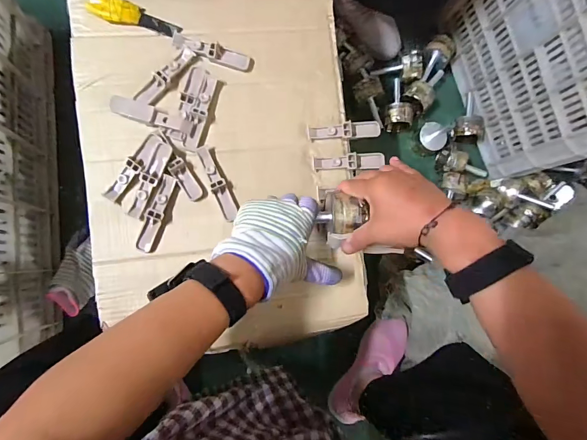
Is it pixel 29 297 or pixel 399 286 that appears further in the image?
pixel 399 286

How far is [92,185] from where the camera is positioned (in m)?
0.409

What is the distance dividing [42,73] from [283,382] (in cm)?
74.7

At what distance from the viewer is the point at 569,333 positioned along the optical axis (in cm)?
24.9

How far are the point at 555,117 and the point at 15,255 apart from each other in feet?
3.150

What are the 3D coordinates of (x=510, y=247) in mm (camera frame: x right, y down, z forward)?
(187, 26, 309)

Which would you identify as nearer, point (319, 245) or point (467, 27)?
point (319, 245)

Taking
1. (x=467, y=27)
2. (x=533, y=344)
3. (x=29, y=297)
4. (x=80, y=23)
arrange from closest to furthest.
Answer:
(x=533, y=344)
(x=80, y=23)
(x=29, y=297)
(x=467, y=27)

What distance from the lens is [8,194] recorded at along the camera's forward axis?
530 millimetres

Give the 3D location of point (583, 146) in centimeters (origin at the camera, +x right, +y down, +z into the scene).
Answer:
(49.4, -12.3, 63.2)

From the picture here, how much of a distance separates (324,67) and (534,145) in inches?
19.26

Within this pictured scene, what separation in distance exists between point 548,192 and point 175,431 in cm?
85.4

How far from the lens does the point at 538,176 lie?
2.601 ft

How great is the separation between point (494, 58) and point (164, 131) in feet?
2.220

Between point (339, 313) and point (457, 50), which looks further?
point (457, 50)

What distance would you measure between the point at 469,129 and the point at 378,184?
0.521 meters

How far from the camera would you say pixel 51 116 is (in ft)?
2.227

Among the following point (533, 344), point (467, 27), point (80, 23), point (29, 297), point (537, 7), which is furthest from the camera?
point (467, 27)

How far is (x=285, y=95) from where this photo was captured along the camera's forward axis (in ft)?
1.545

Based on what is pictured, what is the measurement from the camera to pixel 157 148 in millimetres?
418

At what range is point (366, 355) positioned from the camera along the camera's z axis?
26.95 inches

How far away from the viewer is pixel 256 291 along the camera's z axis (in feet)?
1.049

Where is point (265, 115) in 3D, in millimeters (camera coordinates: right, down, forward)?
(-40, -138, 469)
